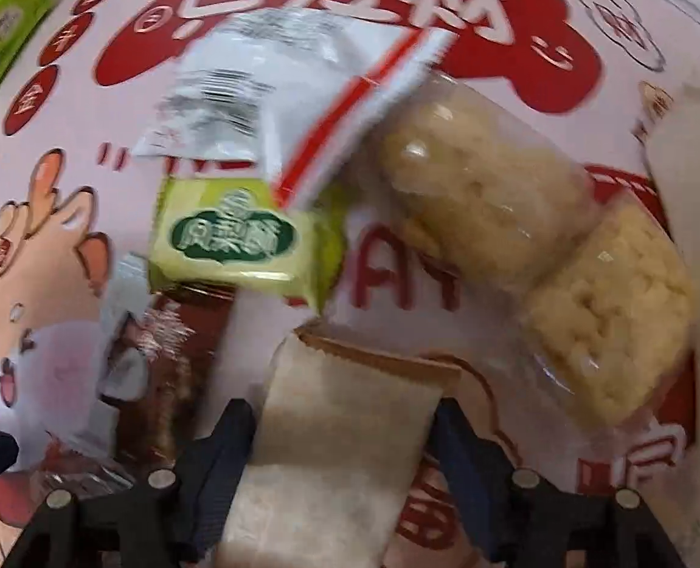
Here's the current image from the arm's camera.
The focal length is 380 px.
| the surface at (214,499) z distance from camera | 7.4 centimetres |
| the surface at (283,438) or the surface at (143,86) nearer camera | the surface at (283,438) |
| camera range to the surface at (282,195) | 10.2 centimetres |
